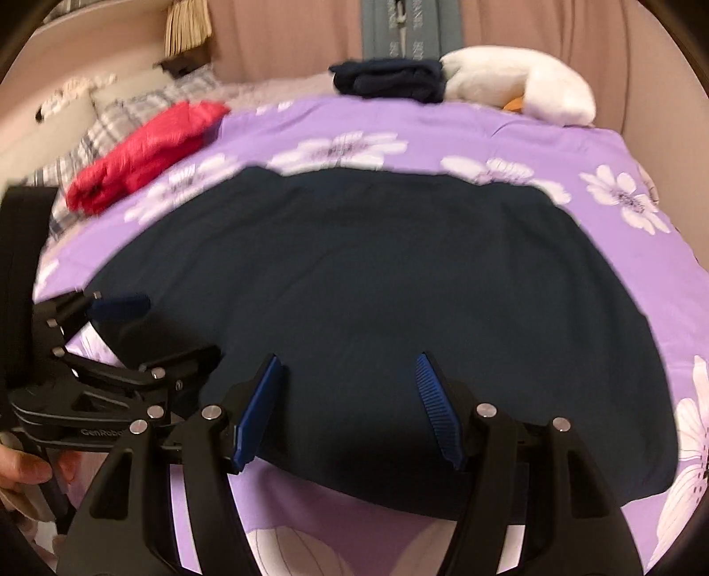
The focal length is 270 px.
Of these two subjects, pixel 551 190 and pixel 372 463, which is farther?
pixel 551 190

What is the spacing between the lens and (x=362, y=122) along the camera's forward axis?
1.828 ft

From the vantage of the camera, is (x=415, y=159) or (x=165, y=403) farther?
(x=415, y=159)

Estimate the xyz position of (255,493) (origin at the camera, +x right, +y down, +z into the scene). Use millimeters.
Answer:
(-52, 109, 110)

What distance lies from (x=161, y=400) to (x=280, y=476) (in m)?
0.072

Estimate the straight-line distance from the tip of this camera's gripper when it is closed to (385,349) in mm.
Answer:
22

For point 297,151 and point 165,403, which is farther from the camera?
point 297,151

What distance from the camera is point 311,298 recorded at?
17.8 cm

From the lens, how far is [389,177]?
0.972 ft

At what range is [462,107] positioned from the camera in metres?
0.507

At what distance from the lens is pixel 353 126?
558mm

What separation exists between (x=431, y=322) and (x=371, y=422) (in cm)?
6.9

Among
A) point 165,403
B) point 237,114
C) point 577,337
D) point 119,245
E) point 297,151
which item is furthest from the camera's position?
point 237,114

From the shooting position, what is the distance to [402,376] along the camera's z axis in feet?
0.424

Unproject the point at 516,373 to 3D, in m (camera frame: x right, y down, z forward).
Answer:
(0.090, 0.046, 0.124)

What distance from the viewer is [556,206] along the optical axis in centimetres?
23.3

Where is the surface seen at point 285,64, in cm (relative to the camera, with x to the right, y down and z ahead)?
(-35.5, -121.2, 106.8)

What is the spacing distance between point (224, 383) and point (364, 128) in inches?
23.70

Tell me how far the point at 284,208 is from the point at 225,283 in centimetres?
11.2

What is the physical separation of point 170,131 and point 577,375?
2.955 ft

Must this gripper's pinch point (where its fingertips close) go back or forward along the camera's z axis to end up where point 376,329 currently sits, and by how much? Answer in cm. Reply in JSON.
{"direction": "forward", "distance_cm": 2.4}

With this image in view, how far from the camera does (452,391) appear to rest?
3.32 inches

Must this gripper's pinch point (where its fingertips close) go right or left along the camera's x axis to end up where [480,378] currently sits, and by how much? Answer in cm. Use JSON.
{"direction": "right", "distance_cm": 6.6}

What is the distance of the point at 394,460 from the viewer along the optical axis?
0.337 feet

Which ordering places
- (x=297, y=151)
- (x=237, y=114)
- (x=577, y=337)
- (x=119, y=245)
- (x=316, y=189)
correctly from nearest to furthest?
(x=577, y=337) → (x=316, y=189) → (x=119, y=245) → (x=297, y=151) → (x=237, y=114)

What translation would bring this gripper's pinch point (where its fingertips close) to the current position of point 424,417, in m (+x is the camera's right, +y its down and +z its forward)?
(0.032, 0.022, -0.017)

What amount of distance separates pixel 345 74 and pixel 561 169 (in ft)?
1.873
